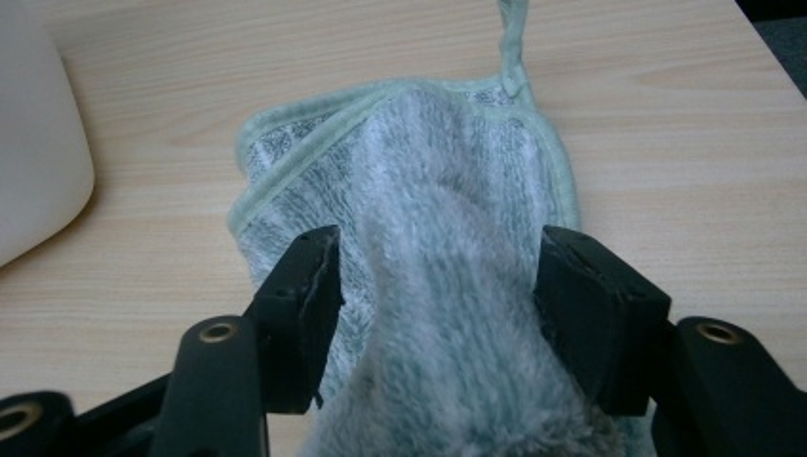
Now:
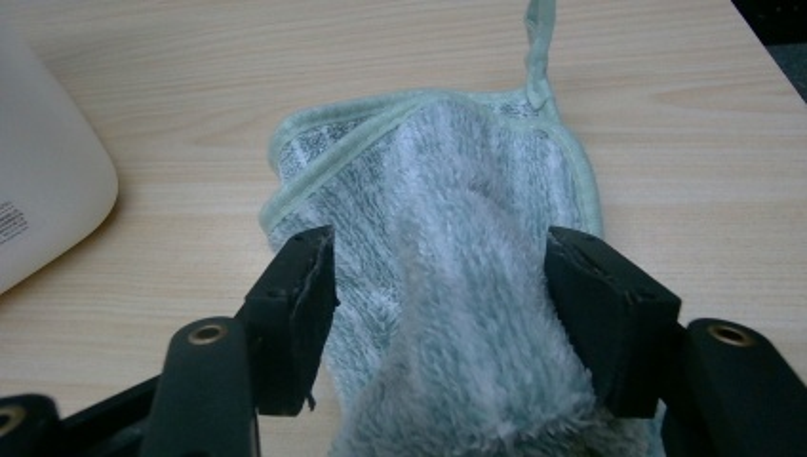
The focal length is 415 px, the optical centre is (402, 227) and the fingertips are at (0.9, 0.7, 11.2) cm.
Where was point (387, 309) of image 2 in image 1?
[360, 311]
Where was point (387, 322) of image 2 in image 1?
[360, 325]
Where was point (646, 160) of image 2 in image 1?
[624, 145]
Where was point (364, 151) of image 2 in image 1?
[331, 148]
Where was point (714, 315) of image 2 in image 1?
[693, 304]
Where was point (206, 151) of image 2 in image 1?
[182, 151]
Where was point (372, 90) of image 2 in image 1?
[347, 83]
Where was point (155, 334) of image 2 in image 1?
[130, 338]
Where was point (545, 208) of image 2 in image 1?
[520, 200]
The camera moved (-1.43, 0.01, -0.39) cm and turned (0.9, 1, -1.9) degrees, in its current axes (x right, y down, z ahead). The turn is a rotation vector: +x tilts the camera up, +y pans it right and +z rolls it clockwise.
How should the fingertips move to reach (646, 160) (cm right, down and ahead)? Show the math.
Match in image 1: (624, 145)
Lens distortion: small
With the camera's turn undone = (624, 145) rotated by (-0.9, -1, 1.9) degrees = (617, 160)
Parallax in x = 617 - 646 = -29 px
Pixels from centre = 617 - 402 = 215 px
Depth = (focal length × move right - pixels from centre × move ahead) / parallax = (415 × (-1.43) - 215 × (-0.39)) / (-29) = (-593.45 - (-83.85)) / (-29) = -509.6 / (-29) = 17.6 cm
Right of the camera = (x - centre x) × depth / focal length = (646 - 402) × 17.6 / 415 = 10.3 cm
Down from the camera = (y - centre y) × depth / focal length = (160 - 227) × 17.6 / 415 = -2.8 cm
From the fingertips = (right, down, depth) - fingertips = (10.3, -2.8, 17.6) - (0.9, 0.7, 11.2) = (9.4, -3.5, 6.4) cm
Would the fingertips close on that exact spot? no
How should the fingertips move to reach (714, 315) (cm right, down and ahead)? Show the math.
Match in image 1: (693, 304)
Lens distortion: small
With the camera's turn undone = (693, 304) rotated by (-0.9, -1, 1.9) degrees = (680, 319)
Parallax in x = 680 - 714 = -34 px
Pixels from centre = 680 - 402 = 278 px
Depth = (focal length × move right - pixels from centre × move ahead) / parallax = (415 × (-1.43) - 278 × (-0.39)) / (-34) = (-593.45 - (-108.42)) / (-34) = -485.03 / (-34) = 14.3 cm
Right of the camera ≈ 10.9 cm
Down from the camera ≈ 3.0 cm
From the fingertips = (right, down, depth) - fingertips = (10.9, 3.0, 14.3) - (0.9, 0.7, 11.2) = (10.0, 2.3, 3.1) cm
Would the fingertips close on that exact spot? no
